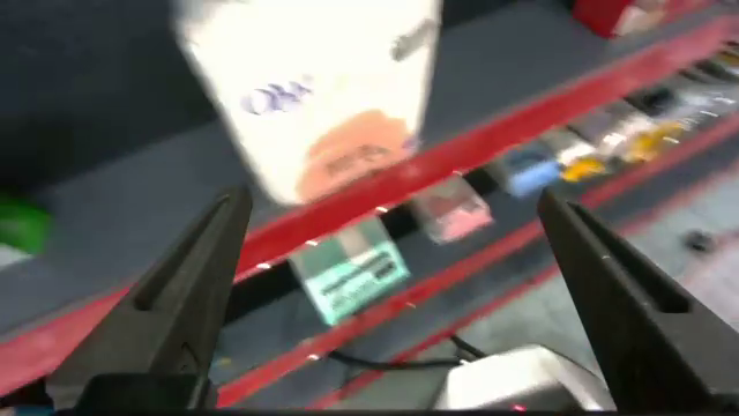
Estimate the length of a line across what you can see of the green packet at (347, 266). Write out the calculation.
Physical size ~ 17.3 cm
Edges: (306, 293), (390, 240)
Apparent size = sqrt((390 - 306)**2 + (293 - 240)**2) = 99 px
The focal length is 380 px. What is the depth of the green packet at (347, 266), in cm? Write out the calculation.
Distance from the camera = focal length * physical size / apparent size = 380 * 17.3 / 99 = 66.4 cm
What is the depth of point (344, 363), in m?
0.962
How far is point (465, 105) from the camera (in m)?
0.372
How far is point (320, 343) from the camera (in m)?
0.646
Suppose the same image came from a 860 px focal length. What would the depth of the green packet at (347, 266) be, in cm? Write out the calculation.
Distance from the camera = focal length * physical size / apparent size = 860 * 17.3 / 99 = 150.3 cm
